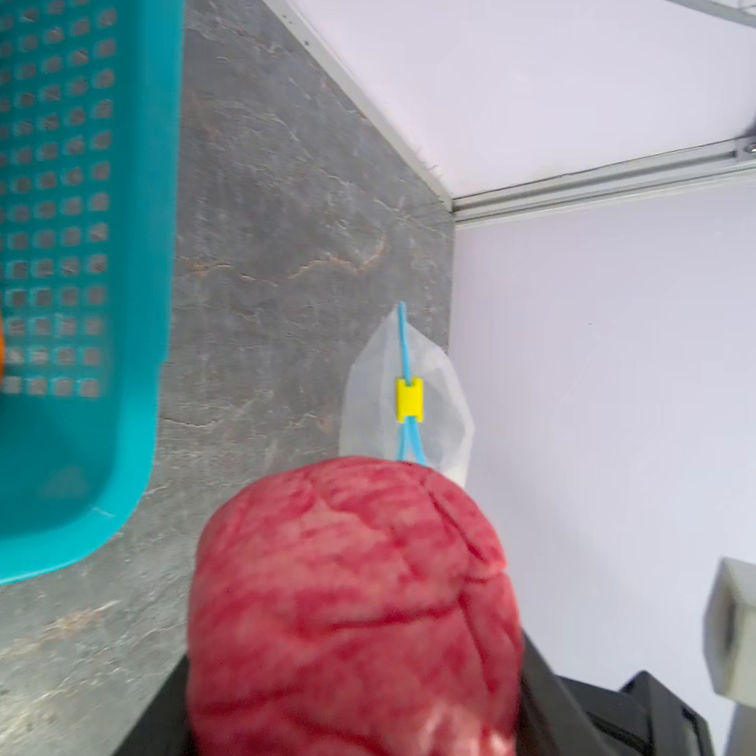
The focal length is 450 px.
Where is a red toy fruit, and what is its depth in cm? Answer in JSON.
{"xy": [352, 620], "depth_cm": 6.5}
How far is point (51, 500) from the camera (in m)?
0.152
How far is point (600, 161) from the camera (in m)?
0.609
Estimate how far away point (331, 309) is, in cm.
43.1
